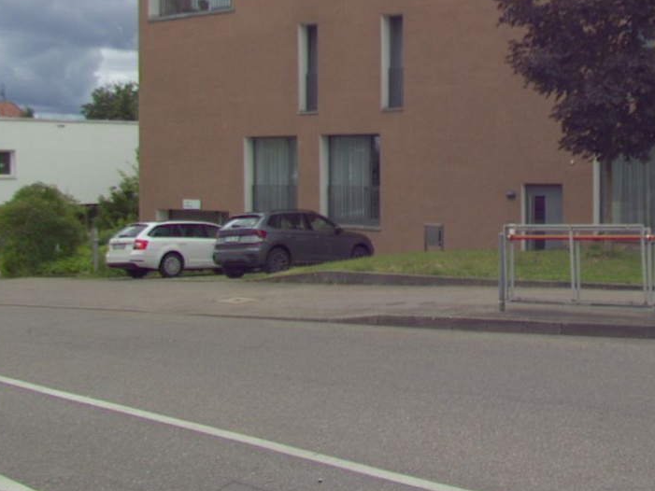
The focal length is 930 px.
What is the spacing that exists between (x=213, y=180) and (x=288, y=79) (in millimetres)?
4382

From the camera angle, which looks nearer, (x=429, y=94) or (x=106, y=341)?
(x=106, y=341)

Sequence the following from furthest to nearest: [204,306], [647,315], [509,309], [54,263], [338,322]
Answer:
[54,263], [204,306], [338,322], [509,309], [647,315]

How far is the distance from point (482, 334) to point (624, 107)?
6.23 metres

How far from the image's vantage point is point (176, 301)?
59.2 ft

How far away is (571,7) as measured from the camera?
15036 millimetres

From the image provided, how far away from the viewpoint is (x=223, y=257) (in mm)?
21793

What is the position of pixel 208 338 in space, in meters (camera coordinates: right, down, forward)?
(-1.44, 1.11, 12.15)

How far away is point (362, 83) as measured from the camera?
26244 millimetres

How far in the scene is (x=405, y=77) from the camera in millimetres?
25272

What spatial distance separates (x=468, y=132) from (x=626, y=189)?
445 cm

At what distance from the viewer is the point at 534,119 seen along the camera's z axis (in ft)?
74.5

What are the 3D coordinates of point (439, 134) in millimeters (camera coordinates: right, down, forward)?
(2997, -2867, 24688)

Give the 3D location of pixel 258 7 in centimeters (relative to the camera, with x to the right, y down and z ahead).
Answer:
(-208, -712, 2875)

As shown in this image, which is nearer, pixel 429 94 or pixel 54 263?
pixel 429 94

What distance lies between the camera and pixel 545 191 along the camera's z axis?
22891 mm

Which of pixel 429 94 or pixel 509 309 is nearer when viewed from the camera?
pixel 509 309

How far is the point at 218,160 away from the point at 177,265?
609cm

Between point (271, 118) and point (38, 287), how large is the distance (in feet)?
26.0

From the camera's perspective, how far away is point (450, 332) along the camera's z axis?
11468mm

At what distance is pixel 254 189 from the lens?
97.9 feet

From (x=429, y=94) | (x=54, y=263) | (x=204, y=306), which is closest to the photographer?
(x=204, y=306)

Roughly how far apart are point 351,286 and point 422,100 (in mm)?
8774
